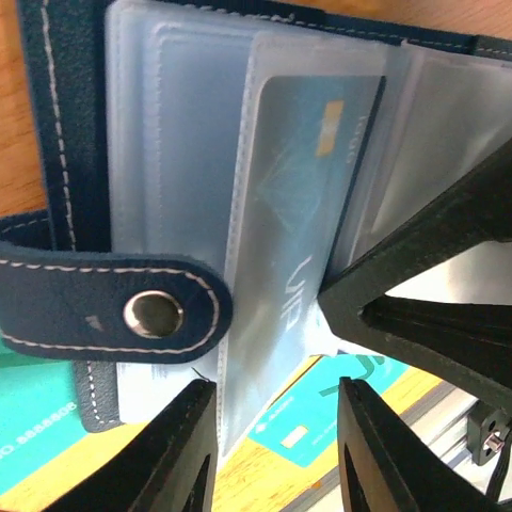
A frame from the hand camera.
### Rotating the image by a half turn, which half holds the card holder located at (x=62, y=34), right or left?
right

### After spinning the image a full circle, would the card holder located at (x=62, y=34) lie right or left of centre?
left

